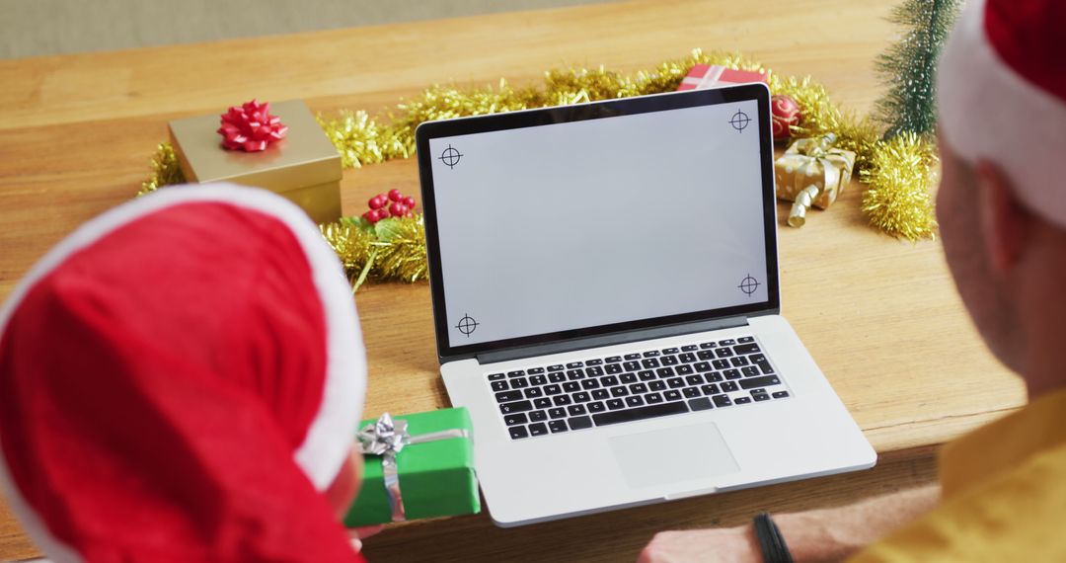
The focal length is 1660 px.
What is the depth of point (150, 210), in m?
1.028
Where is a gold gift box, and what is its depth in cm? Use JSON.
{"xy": [268, 166], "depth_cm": 162.5}
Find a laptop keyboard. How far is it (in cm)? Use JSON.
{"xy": [636, 387], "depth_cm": 145.1}
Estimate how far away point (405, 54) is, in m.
2.043
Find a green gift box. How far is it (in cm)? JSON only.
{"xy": [416, 468], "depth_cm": 130.8}
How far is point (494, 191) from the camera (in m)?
1.481
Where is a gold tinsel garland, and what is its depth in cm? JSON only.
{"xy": [581, 86], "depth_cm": 188.9}
